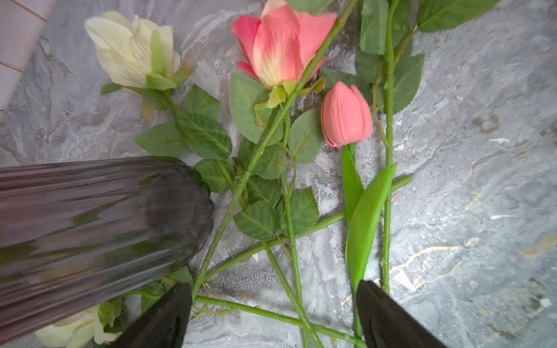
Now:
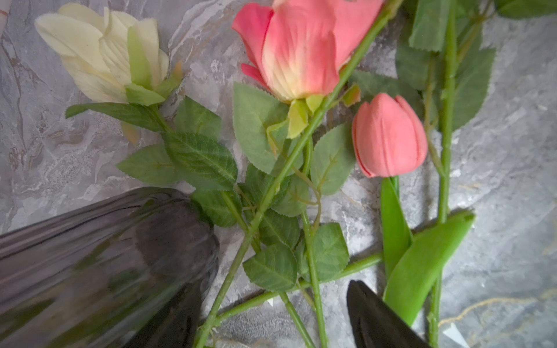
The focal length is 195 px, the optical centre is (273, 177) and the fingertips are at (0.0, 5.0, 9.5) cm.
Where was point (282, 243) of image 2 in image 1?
[265, 200]
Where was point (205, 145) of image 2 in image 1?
[207, 123]
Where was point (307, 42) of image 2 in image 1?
[283, 42]
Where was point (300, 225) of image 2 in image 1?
[281, 191]
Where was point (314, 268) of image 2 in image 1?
[291, 223]
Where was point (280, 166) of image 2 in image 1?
[264, 137]
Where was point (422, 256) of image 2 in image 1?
[369, 202]
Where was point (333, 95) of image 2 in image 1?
[303, 81]
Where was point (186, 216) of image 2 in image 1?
[188, 177]
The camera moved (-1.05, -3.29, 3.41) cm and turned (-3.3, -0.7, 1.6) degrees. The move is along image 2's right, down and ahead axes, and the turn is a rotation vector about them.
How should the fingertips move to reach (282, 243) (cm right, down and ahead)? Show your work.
Same point in image 1: (265, 200)
Lens distortion: small
Without the rotation = (265, 200) rotated by (3.3, 0.7, -1.6) degrees = (268, 189)
Parallax in y = 189 - 243 = -54 px
Pixels from centre = 189 - 177 = 12 px
Depth = (focal length * move down - pixels from centre * move ahead) / parallax = (195 * (-3.29) - 12 * 3.41) / (-54) = (-641.55 - 40.92) / (-54) = -682.47 / (-54) = 12.6 cm
Right of the camera ≈ 0.6 cm
Down from the camera ≈ 4.0 cm
Offset = (right, down, depth) - fingertips = (0.6, 4.0, 12.6) - (0.0, 5.0, 9.5) = (0.6, -1.0, 3.1) cm
Would closing now pinch that exact spot? no
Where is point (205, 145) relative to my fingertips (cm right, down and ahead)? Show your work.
Same point in image 1: (207, 123)
Lens distortion: small, but non-square pixels can throw off triangulation
Depth by eye ≈ 14.0 cm
Right of the camera = (x - centre x) * depth / focal length = (205 - 273) * 14.0 / 195 = -4.9 cm
Down from the camera = (y - centre y) * depth / focal length = (145 - 177) * 14.0 / 195 = -2.3 cm
Offset = (right, down, depth) - fingertips = (-4.9, -2.3, 14.0) - (0.0, 5.0, 9.5) = (-4.9, -7.3, 4.5) cm
Would closing now pinch that exact spot? no
